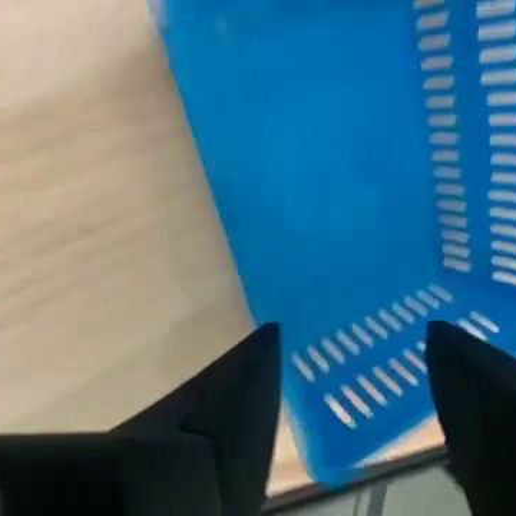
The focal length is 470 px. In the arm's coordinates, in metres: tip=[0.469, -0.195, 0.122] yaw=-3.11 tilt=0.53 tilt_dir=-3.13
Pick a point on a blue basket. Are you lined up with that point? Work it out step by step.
Blue basket: pixel (374, 105)
Going straight down, the gripper lands at: (238, 254)
Error right in the picture ≈ 0.056 m
Error up in the picture ≈ 0.050 m
Picture right, in the arm's axes = (cos(yaw), sin(yaw)) = (cos(-3.11), sin(-3.11)) = (-1.000, -0.032)
Picture up, in the arm's axes = (-sin(yaw), cos(yaw)) = (0.032, -1.000)
Move = error right × picture right + error up × picture up = 0.056 × (-1.000, -0.032) + 0.050 × (0.032, -1.000) = (-0.054, -0.052) m
New position = tip + move = (0.469, -0.195) + (-0.054, -0.052) = (0.415, -0.247) m
Length of the move = √((-0.054)² + (-0.052)²) = 0.075 m
Lined up (within 0.02 m)? 0.075 ≥ 0.02, so no
